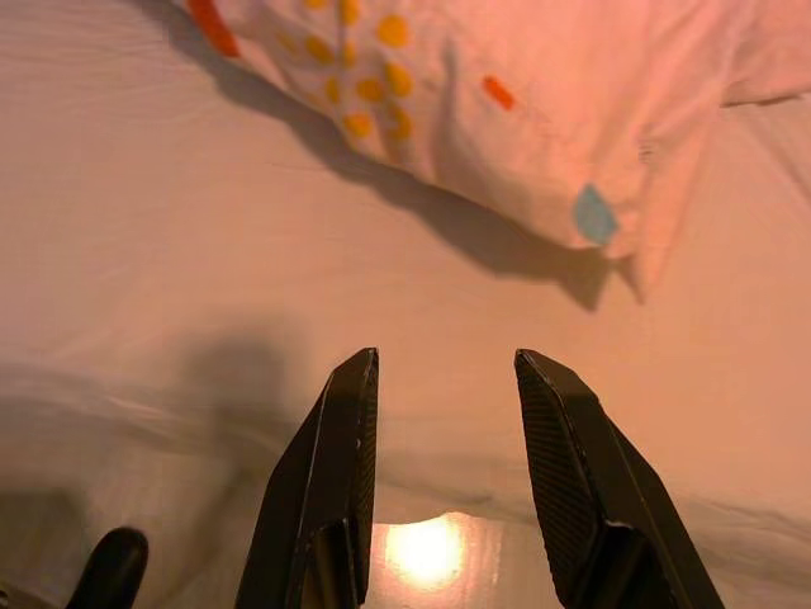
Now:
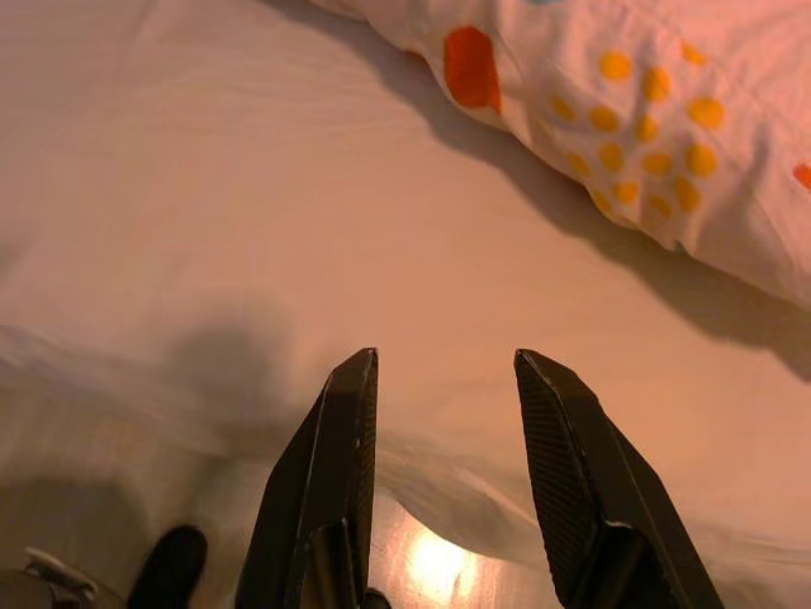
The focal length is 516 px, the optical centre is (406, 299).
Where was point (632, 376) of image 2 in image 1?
[410, 319]
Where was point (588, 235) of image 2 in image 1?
[373, 181]
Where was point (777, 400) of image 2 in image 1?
[560, 334]
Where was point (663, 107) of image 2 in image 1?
[356, 29]
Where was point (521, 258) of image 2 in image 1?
[305, 209]
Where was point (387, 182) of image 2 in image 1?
[178, 144]
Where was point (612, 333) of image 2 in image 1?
[391, 277]
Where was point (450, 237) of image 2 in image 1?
[236, 194]
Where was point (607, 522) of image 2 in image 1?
on the gripper
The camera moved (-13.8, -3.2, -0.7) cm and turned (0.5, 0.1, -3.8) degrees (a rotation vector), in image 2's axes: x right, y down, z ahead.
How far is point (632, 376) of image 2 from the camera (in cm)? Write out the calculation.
Same point in image 1: (410, 319)
Lens distortion: small
Corrected for the turn = (410, 319) rotated by (-0.5, -0.1, 3.8) degrees = (408, 324)
Shift in x = 408 - 632 = -224 px
Pixels from centre = 408 - 406 = 2 px
Depth = (focal length * move right - pixels from centre * move ahead) / shift = (516 * (-13.8) - 2 * (-0.7)) / (-224) = (-7120.8 - (-1.4)) / (-224) = -7119.4 / (-224) = 31.8 cm
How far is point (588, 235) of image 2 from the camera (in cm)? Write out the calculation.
Same point in image 1: (373, 181)
Lens distortion: small
Corrected for the turn = (373, 181) rotated by (-0.5, -0.1, 3.8) degrees = (380, 184)
Shift in x = 380 - 588 = -208 px
Pixels from centre = 380 - 406 = -26 px
Depth = (focal length * move right - pixels from centre * move ahead) / shift = (516 * (-13.8) - (-26) * (-0.7)) / (-208) = (-7120.8 - 18.2) / (-208) = -7139 / (-208) = 34.3 cm
